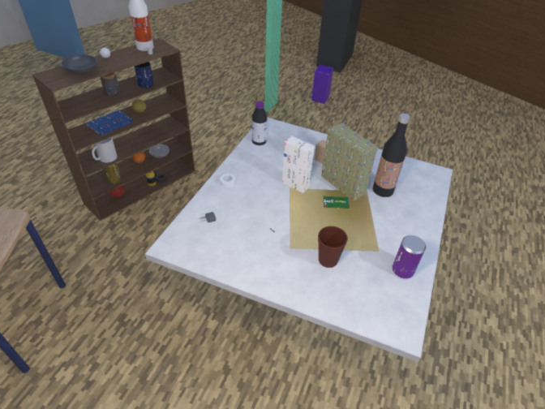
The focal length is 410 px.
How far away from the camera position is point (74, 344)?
1.727 meters

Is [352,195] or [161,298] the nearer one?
[352,195]

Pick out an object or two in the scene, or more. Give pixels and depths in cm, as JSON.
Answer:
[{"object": "can", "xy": [409, 256], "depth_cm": 109.3}, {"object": "box", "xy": [348, 161], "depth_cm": 131.8}, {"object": "cup", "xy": [332, 240], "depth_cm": 119.1}, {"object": "card", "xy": [336, 202], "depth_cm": 137.7}]

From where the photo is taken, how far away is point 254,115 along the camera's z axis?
4.959 feet

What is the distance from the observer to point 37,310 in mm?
1834

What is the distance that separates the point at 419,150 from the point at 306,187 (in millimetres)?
1638

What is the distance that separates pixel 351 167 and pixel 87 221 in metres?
1.503

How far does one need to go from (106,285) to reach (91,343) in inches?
11.09

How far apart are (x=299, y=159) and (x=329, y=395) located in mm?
934

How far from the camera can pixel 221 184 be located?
1.414m

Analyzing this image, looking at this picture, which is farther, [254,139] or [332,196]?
[254,139]

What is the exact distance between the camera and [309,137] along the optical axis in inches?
64.57

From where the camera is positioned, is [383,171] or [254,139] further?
[254,139]

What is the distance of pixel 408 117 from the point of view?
3.995ft

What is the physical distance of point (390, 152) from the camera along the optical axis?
4.200 feet

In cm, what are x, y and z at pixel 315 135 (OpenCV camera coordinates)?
(17.2, -27.5, 165.0)

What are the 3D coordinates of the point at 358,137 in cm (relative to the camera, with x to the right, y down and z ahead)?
(27.4, -21.4, 130.3)

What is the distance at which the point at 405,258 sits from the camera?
3.620 ft
